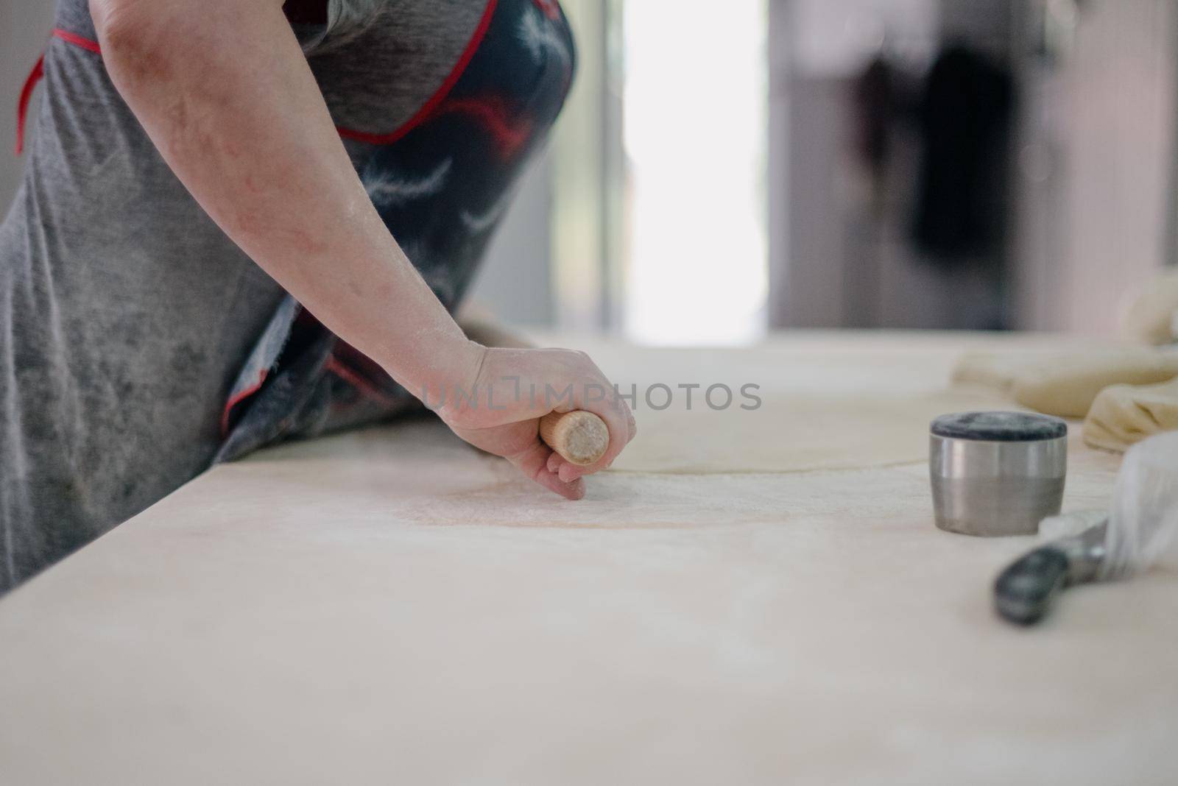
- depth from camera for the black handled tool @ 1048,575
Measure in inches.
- 27.7 inches
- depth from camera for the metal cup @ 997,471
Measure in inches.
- 31.8 inches
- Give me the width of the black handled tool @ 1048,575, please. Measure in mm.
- 24 millimeters
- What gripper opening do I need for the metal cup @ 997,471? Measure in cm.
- 7.7 centimeters
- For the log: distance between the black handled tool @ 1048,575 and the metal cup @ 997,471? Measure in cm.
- 11.3 centimeters
